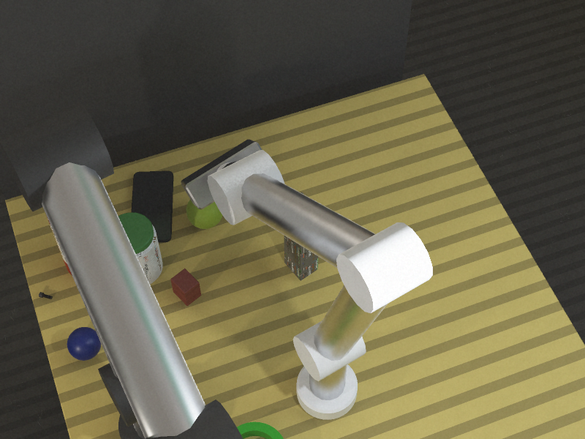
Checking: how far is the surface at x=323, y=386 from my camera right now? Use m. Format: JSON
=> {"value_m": 1.61}
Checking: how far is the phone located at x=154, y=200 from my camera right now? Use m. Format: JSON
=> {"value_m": 1.90}
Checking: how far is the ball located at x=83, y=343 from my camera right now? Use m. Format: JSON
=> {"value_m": 1.69}
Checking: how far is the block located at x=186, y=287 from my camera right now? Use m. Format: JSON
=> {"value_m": 1.76}
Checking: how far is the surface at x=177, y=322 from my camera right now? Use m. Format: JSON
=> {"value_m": 1.77}
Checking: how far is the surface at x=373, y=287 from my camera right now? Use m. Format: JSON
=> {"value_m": 1.14}
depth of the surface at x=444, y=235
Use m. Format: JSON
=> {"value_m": 1.87}
